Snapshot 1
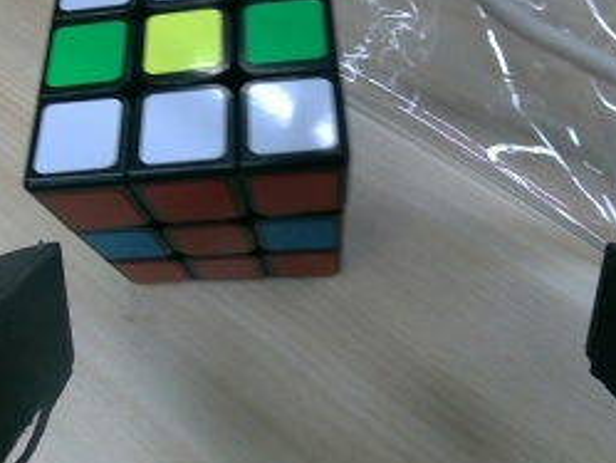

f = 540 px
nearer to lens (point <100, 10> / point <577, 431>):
point <100, 10>
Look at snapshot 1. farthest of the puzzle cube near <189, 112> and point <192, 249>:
point <192, 249>
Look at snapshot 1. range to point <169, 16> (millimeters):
101
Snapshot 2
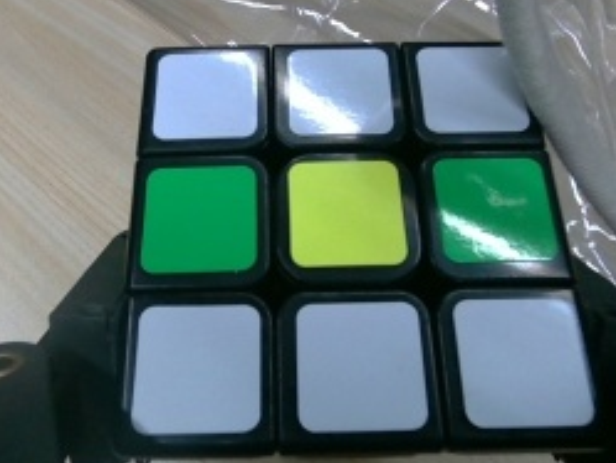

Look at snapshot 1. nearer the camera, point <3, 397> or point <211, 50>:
point <3, 397>
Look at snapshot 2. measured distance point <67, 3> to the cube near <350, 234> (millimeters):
173
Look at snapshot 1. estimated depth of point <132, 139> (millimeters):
91
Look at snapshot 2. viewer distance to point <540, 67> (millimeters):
79
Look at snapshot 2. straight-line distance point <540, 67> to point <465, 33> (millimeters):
117
